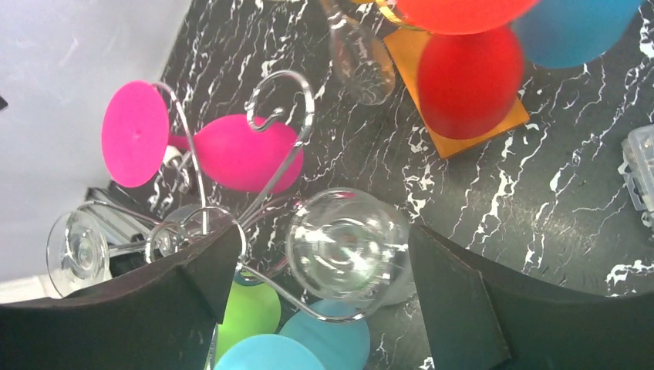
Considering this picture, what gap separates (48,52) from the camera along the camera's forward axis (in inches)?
23.46

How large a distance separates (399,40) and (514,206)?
11.51 inches

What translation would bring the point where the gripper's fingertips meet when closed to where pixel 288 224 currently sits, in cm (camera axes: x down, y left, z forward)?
(4.2, 6.5, 41.5)

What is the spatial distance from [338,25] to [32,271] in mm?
861

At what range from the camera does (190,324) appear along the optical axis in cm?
9.7

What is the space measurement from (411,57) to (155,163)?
15.87 inches

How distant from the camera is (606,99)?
41.4 centimetres

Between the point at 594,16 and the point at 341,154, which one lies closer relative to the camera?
the point at 594,16

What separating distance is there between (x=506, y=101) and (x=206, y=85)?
584 mm

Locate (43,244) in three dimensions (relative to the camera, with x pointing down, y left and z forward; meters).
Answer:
(0.123, 0.622, 0.724)

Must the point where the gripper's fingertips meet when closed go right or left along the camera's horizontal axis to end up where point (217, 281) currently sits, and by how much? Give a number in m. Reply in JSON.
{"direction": "left", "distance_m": 0.038}

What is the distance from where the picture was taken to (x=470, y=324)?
0.086 m

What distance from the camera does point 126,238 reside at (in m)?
0.711

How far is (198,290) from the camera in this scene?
0.103 meters

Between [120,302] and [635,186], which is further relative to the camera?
[635,186]

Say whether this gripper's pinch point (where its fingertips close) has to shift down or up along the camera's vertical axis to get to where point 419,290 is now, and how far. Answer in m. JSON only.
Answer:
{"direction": "down", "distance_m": 0.021}

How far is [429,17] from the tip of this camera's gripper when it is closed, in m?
0.112

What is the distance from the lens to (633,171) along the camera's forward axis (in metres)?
0.387

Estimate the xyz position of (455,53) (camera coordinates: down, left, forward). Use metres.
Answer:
(-0.088, -0.083, 0.217)

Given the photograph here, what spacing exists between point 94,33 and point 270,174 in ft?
1.911

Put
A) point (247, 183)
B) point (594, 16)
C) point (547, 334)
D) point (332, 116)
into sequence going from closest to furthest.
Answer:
point (547, 334) < point (594, 16) < point (247, 183) < point (332, 116)

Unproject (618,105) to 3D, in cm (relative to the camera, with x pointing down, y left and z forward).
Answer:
(-10.3, -36.0, 40.8)

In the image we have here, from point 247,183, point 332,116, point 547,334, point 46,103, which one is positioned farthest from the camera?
point 46,103

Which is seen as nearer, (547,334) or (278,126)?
(547,334)

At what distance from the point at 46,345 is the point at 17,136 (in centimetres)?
77.6

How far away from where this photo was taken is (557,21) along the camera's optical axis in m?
0.237

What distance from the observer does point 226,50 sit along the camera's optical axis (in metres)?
0.660
